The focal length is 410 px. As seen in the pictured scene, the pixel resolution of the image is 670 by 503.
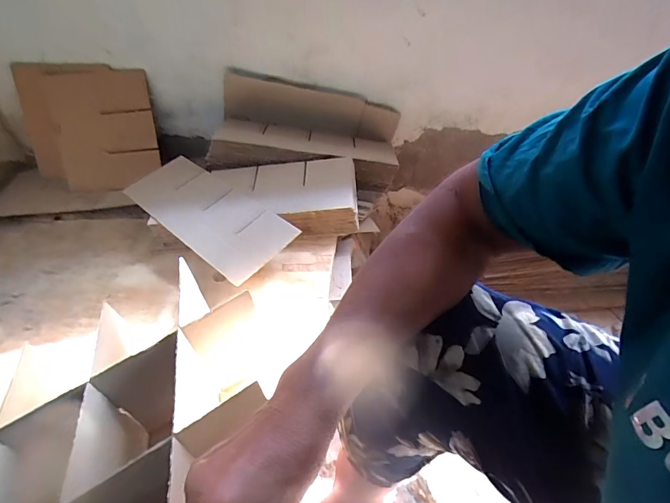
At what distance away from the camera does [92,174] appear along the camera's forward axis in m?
0.850

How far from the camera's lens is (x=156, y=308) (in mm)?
631

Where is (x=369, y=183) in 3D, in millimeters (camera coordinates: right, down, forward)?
(66, -130, 795)

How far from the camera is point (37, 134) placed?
2.640 feet

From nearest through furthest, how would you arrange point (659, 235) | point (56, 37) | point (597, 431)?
point (659, 235) < point (597, 431) < point (56, 37)

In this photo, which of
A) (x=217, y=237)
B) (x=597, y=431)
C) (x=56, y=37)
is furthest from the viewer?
(x=56, y=37)

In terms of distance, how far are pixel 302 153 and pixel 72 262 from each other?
0.452 metres

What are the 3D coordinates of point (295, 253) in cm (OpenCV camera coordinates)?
(-6.5, 0.4, 67.8)

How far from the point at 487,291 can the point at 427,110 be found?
598mm

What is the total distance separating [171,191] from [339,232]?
1.035 feet

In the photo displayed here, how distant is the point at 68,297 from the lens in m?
0.662

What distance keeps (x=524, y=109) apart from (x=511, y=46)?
1.011 ft

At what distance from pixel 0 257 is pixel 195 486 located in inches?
29.89

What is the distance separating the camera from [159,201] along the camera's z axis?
715mm

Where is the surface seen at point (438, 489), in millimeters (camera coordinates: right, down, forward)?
(174, 400, 691)

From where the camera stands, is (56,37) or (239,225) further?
(56,37)

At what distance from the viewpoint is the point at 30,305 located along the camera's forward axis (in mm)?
660

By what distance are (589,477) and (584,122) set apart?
26.3 centimetres

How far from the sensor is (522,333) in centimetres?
33.9

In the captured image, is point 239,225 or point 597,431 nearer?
point 597,431

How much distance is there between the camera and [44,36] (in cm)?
76.0

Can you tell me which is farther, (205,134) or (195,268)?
(205,134)

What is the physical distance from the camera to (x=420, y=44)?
80.8 centimetres
